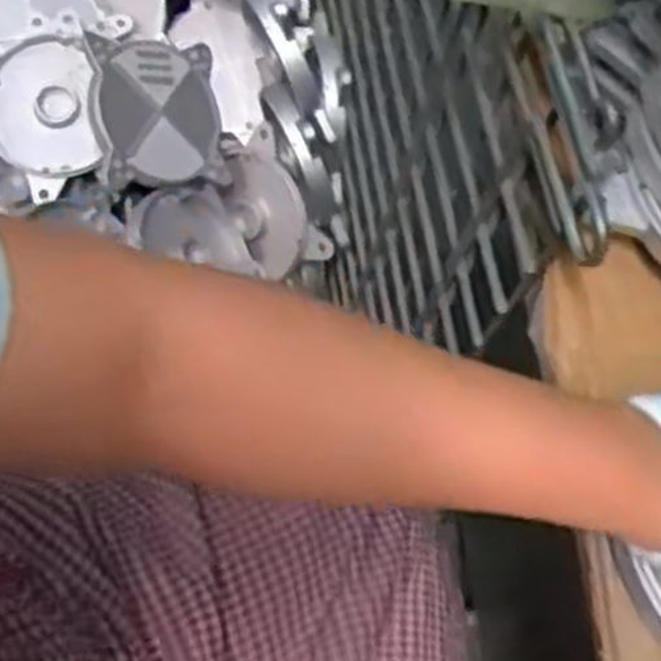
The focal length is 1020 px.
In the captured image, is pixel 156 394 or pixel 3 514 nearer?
pixel 156 394

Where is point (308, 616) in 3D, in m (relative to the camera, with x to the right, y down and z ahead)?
(-0.014, 0.167, 0.618)

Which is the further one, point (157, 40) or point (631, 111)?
point (157, 40)

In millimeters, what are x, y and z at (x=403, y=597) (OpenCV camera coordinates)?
(45, 168, 672)

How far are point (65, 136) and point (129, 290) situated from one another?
0.61 metres

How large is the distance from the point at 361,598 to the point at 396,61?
399 mm

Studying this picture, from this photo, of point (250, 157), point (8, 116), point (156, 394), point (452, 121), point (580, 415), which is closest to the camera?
point (156, 394)

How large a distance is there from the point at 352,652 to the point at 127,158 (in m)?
0.49

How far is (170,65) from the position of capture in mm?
944

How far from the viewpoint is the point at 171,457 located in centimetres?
36.8

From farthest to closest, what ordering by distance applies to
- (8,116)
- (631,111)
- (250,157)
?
(250,157) → (8,116) → (631,111)

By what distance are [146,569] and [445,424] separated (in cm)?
24.6

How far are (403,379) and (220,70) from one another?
0.70m

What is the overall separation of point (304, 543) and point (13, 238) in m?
0.34

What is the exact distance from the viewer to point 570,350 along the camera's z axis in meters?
0.51

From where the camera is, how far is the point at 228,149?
99.7cm

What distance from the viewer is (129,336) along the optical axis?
1.141ft

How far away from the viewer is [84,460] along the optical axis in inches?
14.13

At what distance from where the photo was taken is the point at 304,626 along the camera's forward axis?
2.019ft

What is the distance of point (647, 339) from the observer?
0.51 metres

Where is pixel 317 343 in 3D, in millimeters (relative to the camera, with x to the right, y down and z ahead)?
(-5, 4, 376)

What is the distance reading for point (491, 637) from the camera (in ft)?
3.34
